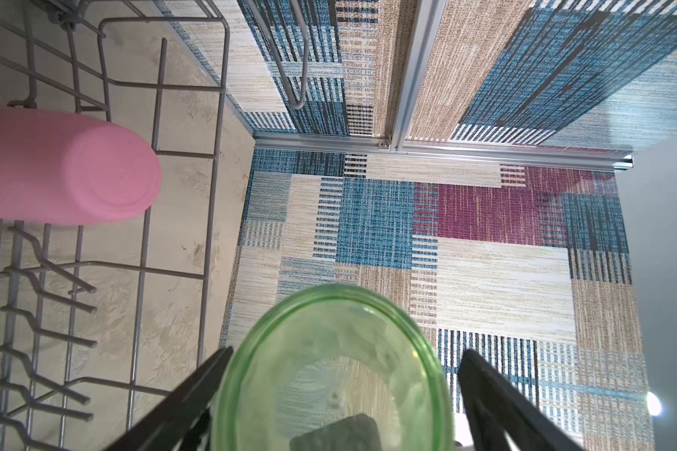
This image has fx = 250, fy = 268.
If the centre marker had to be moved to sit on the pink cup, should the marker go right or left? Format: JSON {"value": "left"}
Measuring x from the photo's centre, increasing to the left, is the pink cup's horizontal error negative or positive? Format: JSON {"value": "positive"}
